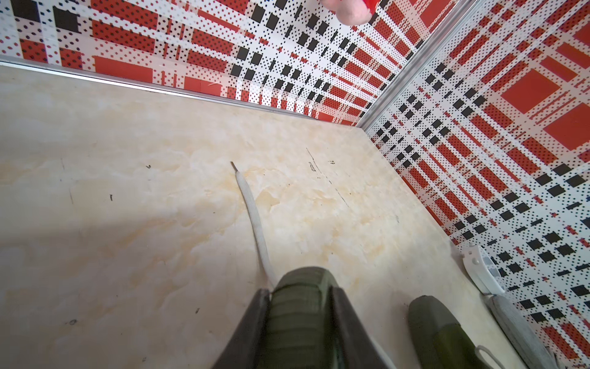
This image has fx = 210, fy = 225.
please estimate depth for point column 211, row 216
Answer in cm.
23.3 cm

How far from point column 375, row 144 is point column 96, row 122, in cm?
73.5 cm

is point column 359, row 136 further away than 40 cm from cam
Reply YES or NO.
YES

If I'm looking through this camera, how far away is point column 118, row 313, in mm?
150 mm

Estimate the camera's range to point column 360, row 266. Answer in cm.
31.6 cm

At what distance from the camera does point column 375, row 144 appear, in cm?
75.6 cm

